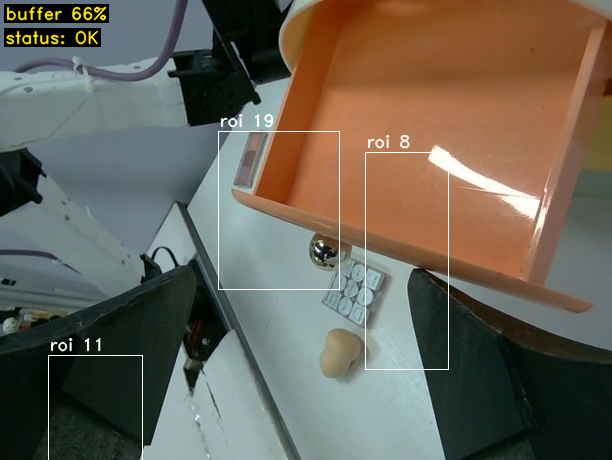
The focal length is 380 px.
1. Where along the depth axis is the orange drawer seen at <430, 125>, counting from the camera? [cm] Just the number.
20.6
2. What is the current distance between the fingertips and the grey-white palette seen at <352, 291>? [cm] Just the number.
28.4
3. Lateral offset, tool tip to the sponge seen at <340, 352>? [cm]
3.3 to the right
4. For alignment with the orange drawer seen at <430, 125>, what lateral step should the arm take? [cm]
6.9 to the right
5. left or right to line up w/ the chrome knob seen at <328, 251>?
right
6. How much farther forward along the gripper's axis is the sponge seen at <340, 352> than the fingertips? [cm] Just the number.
7.0
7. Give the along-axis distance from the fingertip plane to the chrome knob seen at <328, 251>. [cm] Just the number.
3.5
